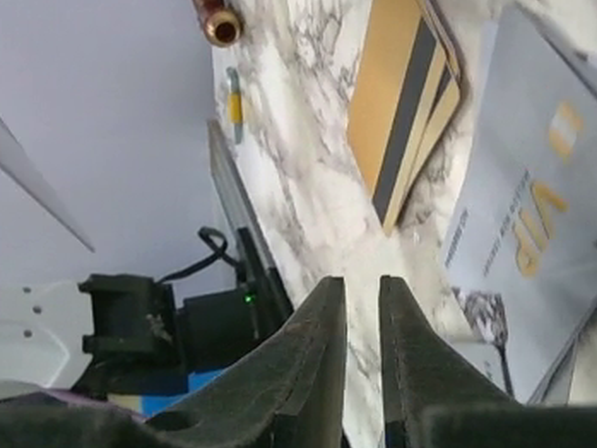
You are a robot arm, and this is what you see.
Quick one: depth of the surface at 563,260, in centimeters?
13.9 centimeters
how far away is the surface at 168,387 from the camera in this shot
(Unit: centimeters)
53.1 centimeters
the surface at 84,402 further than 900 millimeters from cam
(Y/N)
N
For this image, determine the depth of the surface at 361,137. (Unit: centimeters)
25.6 centimeters
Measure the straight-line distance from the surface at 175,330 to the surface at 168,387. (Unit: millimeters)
43 millimeters
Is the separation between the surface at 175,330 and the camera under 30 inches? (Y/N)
Y
